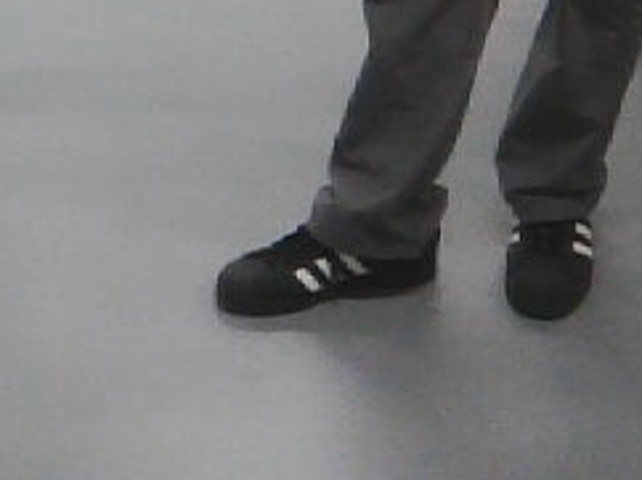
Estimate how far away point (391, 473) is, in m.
1.363
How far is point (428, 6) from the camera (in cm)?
154.6
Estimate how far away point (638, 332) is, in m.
1.556
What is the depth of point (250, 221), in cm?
181.6
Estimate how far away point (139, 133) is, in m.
2.049
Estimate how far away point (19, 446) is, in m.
1.429
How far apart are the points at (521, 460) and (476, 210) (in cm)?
47.3
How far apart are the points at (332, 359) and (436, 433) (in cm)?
16.0
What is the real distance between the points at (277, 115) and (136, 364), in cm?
66.2
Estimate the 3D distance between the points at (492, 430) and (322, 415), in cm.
18.5
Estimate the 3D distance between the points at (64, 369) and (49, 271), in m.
0.216
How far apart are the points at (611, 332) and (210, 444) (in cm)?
50.5
